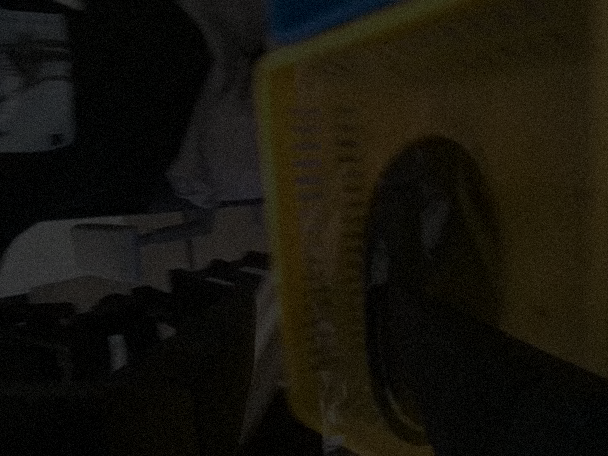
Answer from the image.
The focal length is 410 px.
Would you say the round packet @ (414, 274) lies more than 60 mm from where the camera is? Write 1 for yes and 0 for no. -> 1
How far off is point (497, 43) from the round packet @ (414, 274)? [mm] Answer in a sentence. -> In the real scene, the round packet @ (414, 274) and point (497, 43) are separated by 76 mm, point to point.
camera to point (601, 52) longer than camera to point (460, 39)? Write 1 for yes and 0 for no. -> 0
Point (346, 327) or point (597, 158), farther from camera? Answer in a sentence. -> Between point (597, 158) and point (346, 327), the one that lies farther from the camera is point (346, 327).
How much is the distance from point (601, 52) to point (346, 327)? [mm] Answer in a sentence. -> A string stretched from point (601, 52) to point (346, 327) would measure 138 mm.
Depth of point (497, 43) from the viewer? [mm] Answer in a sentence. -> In camera coordinates, point (497, 43) has a depth of 126 mm.
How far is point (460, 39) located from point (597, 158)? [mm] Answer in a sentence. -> Measured in 3D, the distance from point (460, 39) to point (597, 158) is 57 mm.
